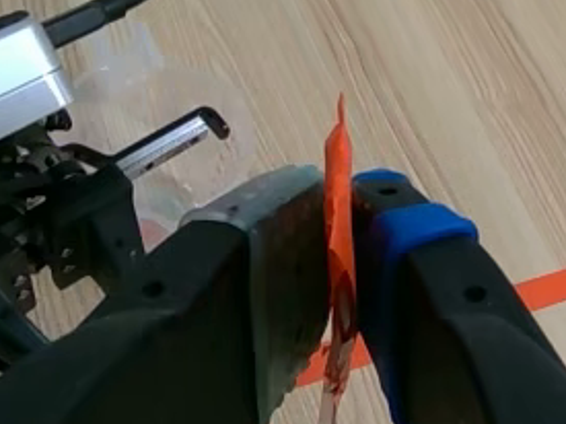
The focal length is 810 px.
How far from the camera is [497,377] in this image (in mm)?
74

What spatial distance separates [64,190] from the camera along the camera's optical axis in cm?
28.0

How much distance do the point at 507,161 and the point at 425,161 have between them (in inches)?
2.43

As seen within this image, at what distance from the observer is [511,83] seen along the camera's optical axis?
1.900ft

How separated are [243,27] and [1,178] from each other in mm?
310

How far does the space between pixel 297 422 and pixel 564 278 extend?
0.657 feet

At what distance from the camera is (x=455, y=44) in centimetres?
58.7

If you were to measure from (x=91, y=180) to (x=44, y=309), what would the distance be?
17.2cm

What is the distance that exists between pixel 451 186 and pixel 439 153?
26 millimetres

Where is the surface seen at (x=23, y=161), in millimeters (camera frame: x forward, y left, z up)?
(280, 84, 17)

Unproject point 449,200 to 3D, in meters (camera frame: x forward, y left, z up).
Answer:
(0.516, -0.109, 0.007)

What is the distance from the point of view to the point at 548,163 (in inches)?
21.56

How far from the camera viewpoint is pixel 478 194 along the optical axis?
1.719 ft

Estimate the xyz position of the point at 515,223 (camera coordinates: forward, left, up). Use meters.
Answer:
(0.518, -0.153, -0.008)

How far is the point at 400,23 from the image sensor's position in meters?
0.588

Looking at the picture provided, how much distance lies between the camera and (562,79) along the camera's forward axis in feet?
1.943

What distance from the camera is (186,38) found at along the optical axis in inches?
21.27

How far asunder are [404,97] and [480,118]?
5.7cm
